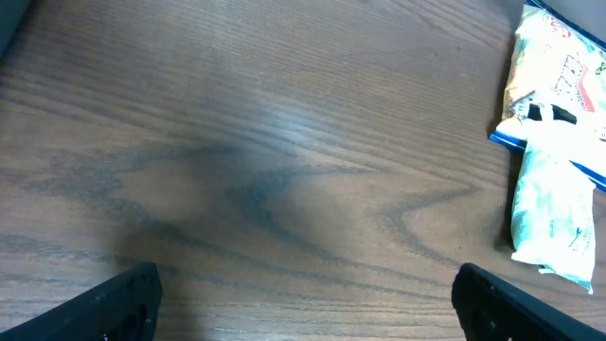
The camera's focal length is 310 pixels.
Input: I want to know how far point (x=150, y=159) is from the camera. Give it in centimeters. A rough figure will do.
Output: roughly 19 cm
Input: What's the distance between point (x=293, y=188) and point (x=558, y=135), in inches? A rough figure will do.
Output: roughly 10 in
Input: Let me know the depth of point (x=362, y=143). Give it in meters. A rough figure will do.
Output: roughly 0.25 m
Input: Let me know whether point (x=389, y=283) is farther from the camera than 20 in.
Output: no
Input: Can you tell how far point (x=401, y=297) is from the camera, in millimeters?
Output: roughly 220 mm
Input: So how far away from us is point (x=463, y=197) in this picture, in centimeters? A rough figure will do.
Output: roughly 27 cm
